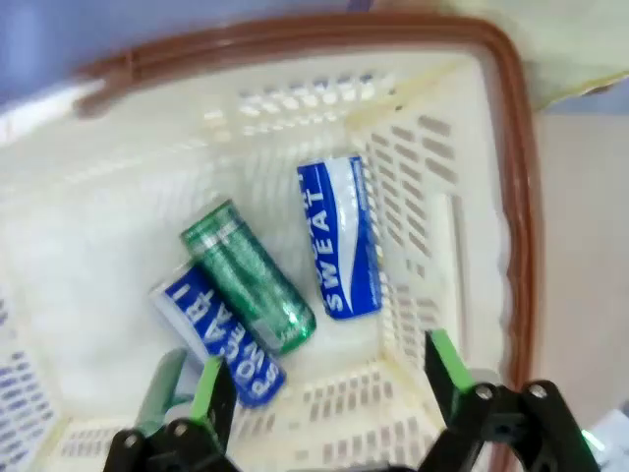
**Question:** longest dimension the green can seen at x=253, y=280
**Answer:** Around 12.8 centimeters

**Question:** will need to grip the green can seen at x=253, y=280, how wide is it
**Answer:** Around 4.8 centimeters

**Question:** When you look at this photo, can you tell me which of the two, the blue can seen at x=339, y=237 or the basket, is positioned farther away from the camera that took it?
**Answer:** The blue can

